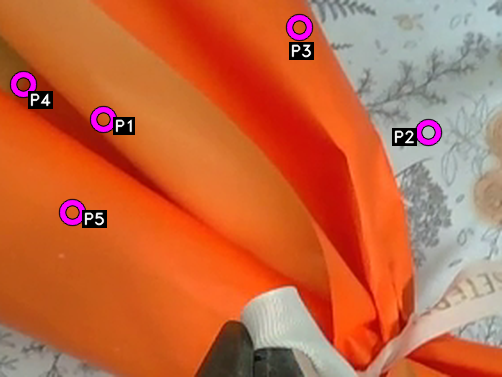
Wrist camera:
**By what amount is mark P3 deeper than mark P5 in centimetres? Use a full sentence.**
Along the depth axis, mark P3 lies beyond mark P5 by 5.6 cm.

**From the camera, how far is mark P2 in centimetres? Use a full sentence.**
Mark P2 sits 38.8 cm from the camera.

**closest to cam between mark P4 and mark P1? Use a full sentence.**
Between mark P4 and mark P1, the lens is nearest to mark P1.

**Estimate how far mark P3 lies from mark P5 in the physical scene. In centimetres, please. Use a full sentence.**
The vector from mark P5 to mark P3 has a length of 13.2 cm.

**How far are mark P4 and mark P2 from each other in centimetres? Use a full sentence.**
The 3D distance between mark P4 and mark P2 comes to 21.2 cm.

